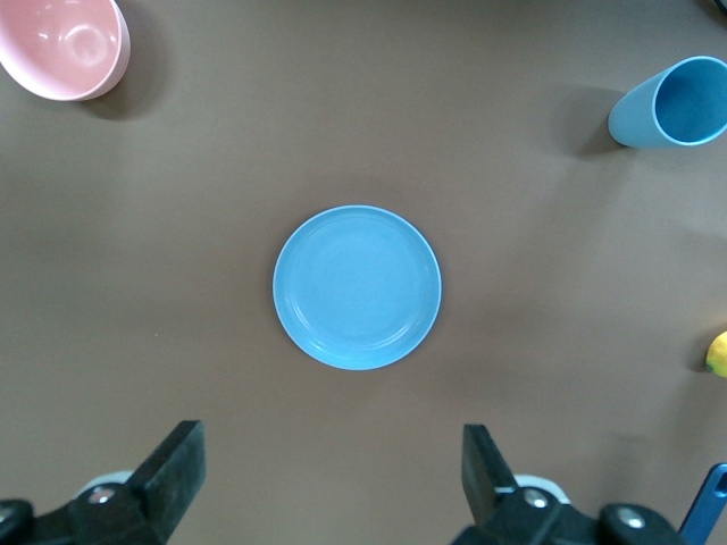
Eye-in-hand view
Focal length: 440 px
end-effector offset to the blue plate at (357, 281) ... 0.00 metres right, then 0.01 metres up, then 0.38 metres forward
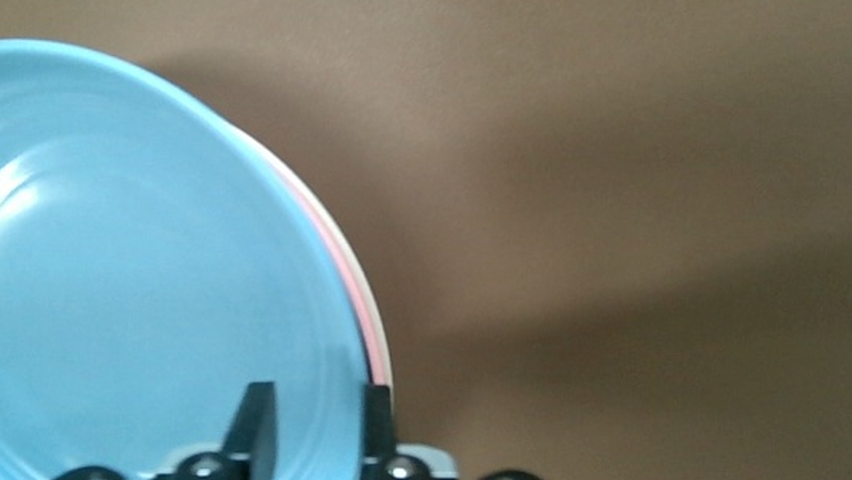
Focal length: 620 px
end-effector offset to the blue plate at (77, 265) ... 0.09 metres left, then 0.03 metres up, then 0.06 metres forward
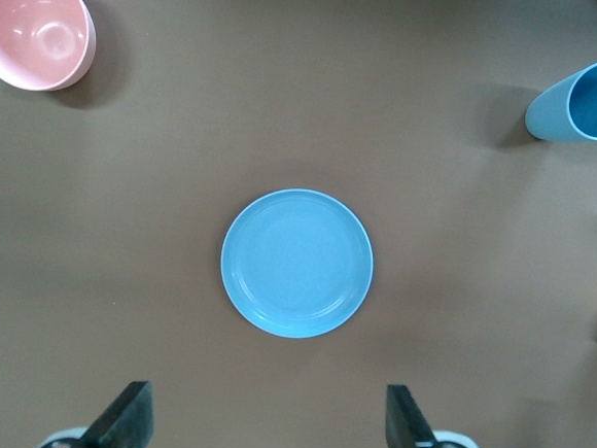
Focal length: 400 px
end-effector offset to the blue plate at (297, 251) ... 0.01 metres right, then 0.01 metres up, then 0.38 metres forward
